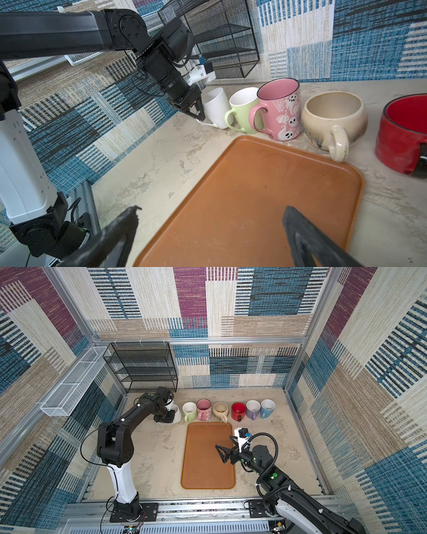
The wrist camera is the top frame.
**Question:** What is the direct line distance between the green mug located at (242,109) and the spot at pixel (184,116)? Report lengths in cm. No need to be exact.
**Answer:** 38 cm

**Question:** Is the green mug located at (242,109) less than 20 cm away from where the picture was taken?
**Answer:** no

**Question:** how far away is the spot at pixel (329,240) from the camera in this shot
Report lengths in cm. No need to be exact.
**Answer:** 7 cm

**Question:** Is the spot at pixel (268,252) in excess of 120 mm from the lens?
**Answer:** yes

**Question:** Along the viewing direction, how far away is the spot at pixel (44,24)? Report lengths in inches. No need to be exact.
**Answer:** 9 in

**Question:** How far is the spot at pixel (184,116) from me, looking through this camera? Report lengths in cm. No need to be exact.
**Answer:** 70 cm

